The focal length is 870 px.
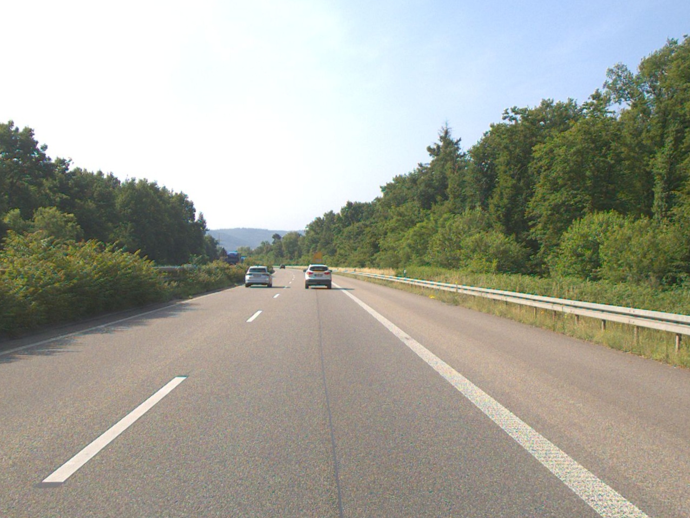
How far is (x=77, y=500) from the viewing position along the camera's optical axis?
5677mm

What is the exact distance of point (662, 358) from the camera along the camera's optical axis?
1470 centimetres

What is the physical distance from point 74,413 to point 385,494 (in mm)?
4358

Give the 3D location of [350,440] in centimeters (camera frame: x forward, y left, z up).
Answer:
(773, -5, -153)

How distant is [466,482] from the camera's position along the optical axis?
6.33m

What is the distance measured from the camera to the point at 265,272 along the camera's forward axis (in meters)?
59.6

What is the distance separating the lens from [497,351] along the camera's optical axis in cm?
1615

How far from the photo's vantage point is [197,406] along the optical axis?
9547 millimetres

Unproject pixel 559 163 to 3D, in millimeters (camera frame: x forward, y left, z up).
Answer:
(67968, -16649, 7027)

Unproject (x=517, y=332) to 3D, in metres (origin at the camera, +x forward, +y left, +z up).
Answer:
(20.64, -4.07, -1.65)

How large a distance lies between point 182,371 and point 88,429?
15.3ft

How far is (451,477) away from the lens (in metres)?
6.40

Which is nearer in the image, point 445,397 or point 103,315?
point 445,397

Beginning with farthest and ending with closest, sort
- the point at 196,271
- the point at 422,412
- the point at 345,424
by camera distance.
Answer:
1. the point at 196,271
2. the point at 422,412
3. the point at 345,424

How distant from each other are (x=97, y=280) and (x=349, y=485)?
2042 centimetres

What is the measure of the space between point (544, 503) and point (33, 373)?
869 cm

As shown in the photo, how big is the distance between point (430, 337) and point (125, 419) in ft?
37.2

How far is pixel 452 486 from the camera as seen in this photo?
6177 mm

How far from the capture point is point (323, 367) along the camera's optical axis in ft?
43.9

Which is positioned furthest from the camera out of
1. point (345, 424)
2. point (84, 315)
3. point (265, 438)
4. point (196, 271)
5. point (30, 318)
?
point (196, 271)

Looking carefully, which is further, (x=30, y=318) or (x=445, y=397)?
(x=30, y=318)

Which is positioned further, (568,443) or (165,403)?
(165,403)

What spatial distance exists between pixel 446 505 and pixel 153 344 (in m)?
12.2
